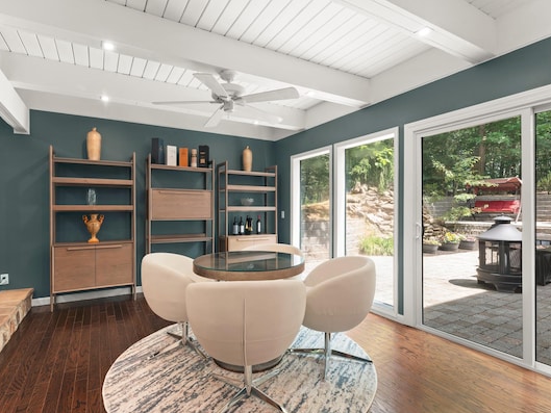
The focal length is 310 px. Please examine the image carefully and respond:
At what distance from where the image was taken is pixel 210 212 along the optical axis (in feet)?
15.6

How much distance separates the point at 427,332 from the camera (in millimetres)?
3230

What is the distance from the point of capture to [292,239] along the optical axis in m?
5.32

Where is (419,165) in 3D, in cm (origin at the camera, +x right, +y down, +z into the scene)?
(149, -42, 336)

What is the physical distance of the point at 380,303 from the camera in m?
3.88

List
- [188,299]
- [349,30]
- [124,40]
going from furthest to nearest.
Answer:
[349,30] → [124,40] → [188,299]

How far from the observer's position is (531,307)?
8.44ft

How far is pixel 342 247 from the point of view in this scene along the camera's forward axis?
4414 millimetres

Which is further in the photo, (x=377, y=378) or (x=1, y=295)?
(x=1, y=295)

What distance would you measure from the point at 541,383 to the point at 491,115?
2.08m

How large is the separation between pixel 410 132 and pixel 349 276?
1.97m

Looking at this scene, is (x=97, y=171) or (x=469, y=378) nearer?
(x=469, y=378)

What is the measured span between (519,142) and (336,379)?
2.37 meters

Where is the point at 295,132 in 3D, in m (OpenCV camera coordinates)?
(0.31, -1.22, 5.21)

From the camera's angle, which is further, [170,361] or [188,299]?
[170,361]

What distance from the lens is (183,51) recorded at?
252 cm

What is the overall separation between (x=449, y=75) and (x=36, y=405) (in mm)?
4118

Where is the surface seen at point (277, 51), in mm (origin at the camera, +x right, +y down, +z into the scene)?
(14, -1514, 3066)

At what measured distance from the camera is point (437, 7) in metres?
2.24

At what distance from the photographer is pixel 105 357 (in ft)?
8.23

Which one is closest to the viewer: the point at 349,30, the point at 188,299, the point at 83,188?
the point at 188,299

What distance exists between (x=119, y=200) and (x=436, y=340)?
13.7 feet

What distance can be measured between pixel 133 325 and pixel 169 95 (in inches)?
105
